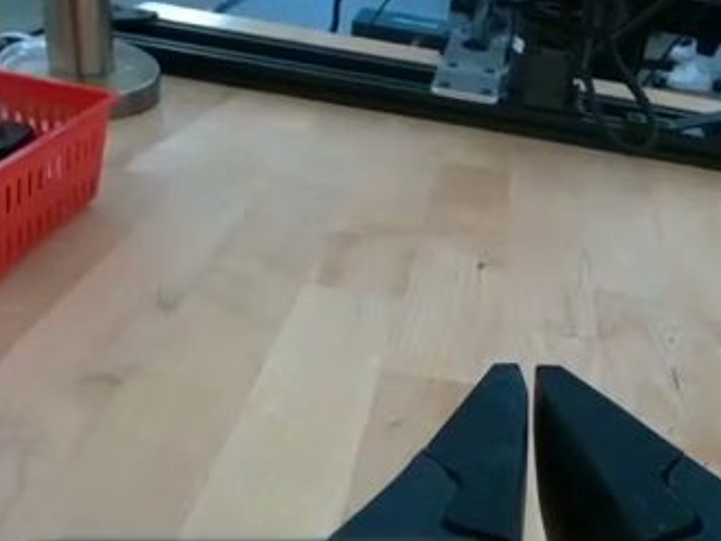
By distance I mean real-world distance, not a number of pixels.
Euclidean distance point (x=181, y=412) to point (x=407, y=498): 21.8 cm.
measured depth of point (x=302, y=58): 58.1 cm.
point (x=440, y=256) z-depth: 37.2 cm.
point (x=291, y=221) depth value: 39.1 cm.
